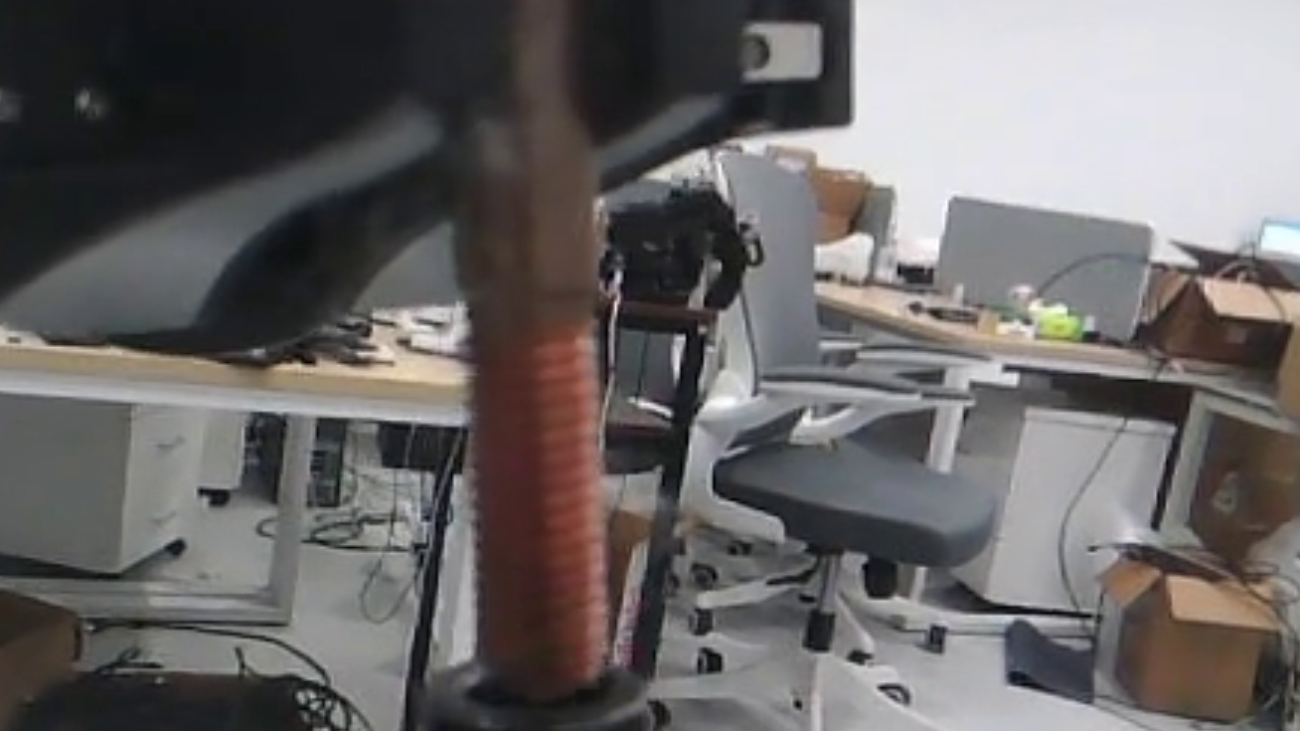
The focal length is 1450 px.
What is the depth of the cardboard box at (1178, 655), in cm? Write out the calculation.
Physical size ~ 29.7 cm
Endpoints: (1166, 711), (1197, 577)
Size in the image = sqrt((1197 - 1166)**2 + (711 - 577)**2) = 138 px
Depth = focal length * physical size / size in the image = 1450 * 29.7 / 138 = 312.1 cm
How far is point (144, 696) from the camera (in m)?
2.00
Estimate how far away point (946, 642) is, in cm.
347.6
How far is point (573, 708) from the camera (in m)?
0.11
